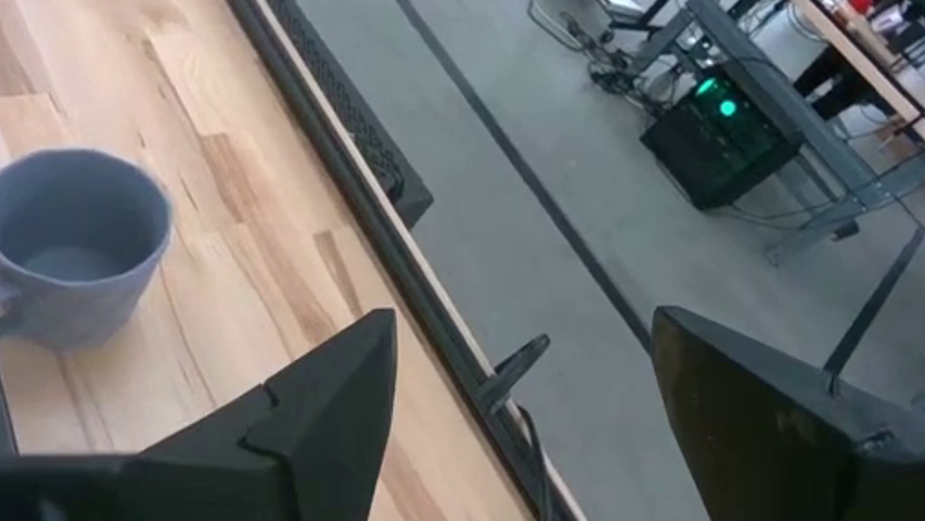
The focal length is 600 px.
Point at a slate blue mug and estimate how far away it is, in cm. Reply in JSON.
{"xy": [74, 223], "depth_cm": 35.8}
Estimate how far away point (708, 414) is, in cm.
8.5
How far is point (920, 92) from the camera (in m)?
2.266
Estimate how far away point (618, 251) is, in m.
2.163
